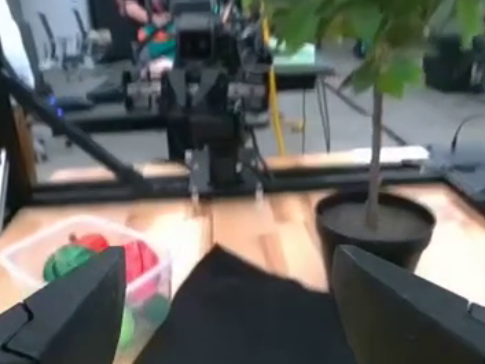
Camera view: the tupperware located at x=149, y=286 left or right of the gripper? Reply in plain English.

Looks like left.

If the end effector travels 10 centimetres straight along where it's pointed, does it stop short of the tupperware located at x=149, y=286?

Yes.

